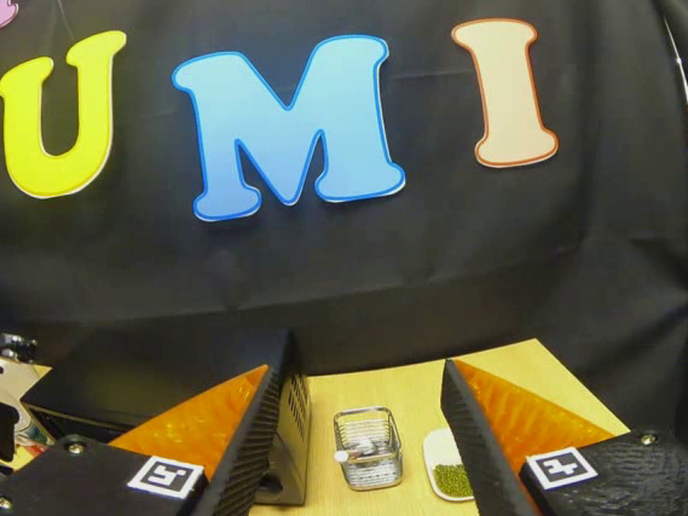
Q1. From the camera's viewpoint, is pixel <463, 477> closer in than pixel <478, 4>? (yes/no)
A1. Yes.

Q2. From the camera's viewpoint, is pixel <240, 7> closer in than pixel <618, 314>? (yes/no)
A2. Yes.

Q3. From the camera's viewpoint, is pixel <282, 16> closer in than pixel <490, 244>? (yes/no)
A3. Yes.

Q4. Give me the depth of pixel <347, 143>. Use centimeters. Tell me briefly.
A4. About 58.2 cm from the camera.

Q5. How far is pixel <347, 143> away from pixel <240, 7>? Use centimeters. Tell me briefly.
A5. Roughly 32.8 cm in a straight line.

